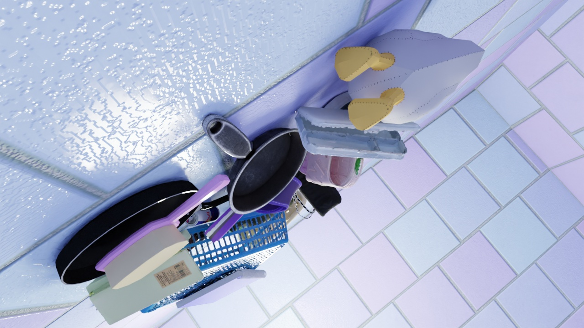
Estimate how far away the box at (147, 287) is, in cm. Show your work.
Endpoints: (94, 305), (192, 258)
Actual span ≈ 19.6 cm
Span in the image = √((192 - 94)² + (305 - 258)²) = 109 px
Focal length ≈ 420 px
Distance = focal length · actual span / span in the image = 420 · 19.6 / 109 = 75.5 cm
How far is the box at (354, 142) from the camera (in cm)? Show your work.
Endpoints: (295, 118), (419, 128)
Actual span ≈ 21.6 cm
Span in the image = √((419 - 295)² + (128 - 118)²) = 124 px
Distance = focal length · actual span / span in the image = 420 · 21.6 / 124 = 73.2 cm
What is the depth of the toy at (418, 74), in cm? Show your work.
Endpoints: (347, 91), (483, 53)
Actual span ≈ 22.6 cm
Span in the image = √((483 - 347)² + (91 - 53)²) = 141 px
Distance = focal length · actual span / span in the image = 420 · 22.6 / 141 = 67.3 cm
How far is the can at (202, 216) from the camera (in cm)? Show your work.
Endpoints: (185, 222), (219, 213)
Actual span ≈ 6.9 cm
Span in the image = √((219 - 185)² + (222 - 213)²) = 35 px
Distance = focal length · actual span / span in the image = 420 · 6.9 / 35 = 82.8 cm
